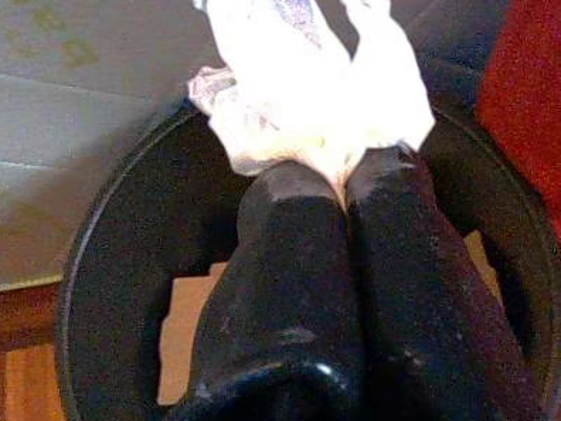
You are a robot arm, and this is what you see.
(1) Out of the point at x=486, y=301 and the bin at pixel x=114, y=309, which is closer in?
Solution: the point at x=486, y=301
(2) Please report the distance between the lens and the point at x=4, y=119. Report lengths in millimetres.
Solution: 361 mm
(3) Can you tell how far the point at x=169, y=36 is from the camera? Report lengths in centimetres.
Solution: 31.4 cm
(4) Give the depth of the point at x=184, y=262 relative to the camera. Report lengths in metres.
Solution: 0.445 m
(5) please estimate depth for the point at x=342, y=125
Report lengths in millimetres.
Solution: 89 mm
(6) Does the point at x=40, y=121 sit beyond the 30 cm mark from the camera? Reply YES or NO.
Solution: YES
